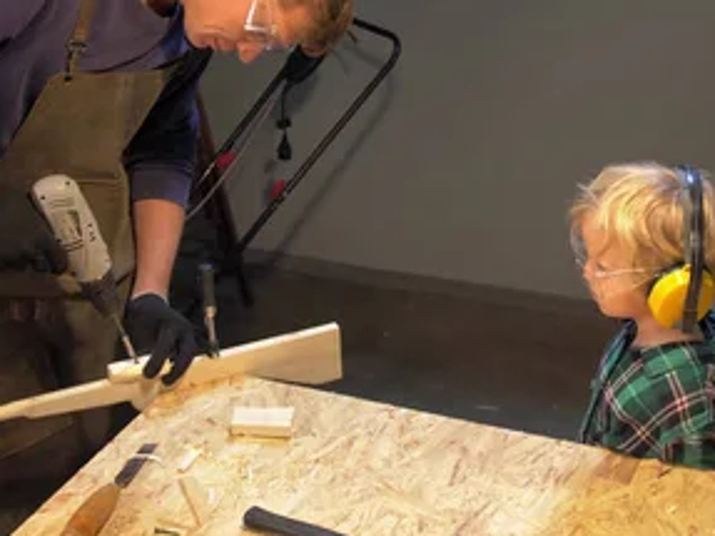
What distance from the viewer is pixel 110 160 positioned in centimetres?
209

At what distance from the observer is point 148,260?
2236 millimetres

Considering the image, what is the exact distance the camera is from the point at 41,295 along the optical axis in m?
2.19

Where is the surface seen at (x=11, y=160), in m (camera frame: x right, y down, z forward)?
(-0.52, -0.16, 2.00)

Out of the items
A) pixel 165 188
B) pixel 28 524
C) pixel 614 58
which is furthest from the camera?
pixel 614 58

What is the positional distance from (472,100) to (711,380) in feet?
7.07

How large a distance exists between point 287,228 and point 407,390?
2.95 feet

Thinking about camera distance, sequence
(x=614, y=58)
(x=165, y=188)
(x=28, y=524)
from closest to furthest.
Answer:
(x=28, y=524) → (x=165, y=188) → (x=614, y=58)

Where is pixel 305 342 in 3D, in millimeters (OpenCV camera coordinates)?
(-80, 115, 2032)

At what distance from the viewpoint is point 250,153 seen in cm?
422

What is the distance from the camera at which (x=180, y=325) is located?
201 cm

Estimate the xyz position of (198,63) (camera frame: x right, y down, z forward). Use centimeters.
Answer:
(-26, -33, 212)

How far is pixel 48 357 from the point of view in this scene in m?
2.25

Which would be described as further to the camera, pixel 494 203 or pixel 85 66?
pixel 494 203

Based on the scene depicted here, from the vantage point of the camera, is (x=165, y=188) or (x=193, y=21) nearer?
(x=193, y=21)

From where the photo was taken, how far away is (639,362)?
189 cm

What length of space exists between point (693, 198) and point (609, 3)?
6.56 ft

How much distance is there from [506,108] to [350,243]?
2.38ft

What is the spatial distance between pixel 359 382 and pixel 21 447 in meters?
1.52

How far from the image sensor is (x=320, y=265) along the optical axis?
4.32 meters

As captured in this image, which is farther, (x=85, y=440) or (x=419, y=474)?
(x=85, y=440)

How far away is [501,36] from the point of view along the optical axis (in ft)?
12.4

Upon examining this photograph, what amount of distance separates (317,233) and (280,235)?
0.45 feet
